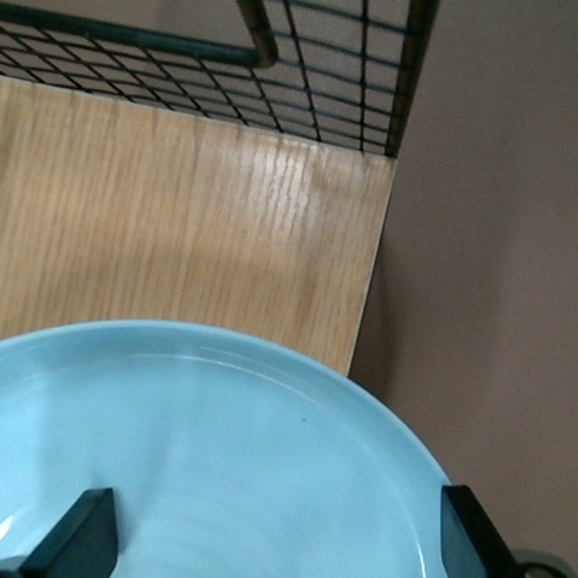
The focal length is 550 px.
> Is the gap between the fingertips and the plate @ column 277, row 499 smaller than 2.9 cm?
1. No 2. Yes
2
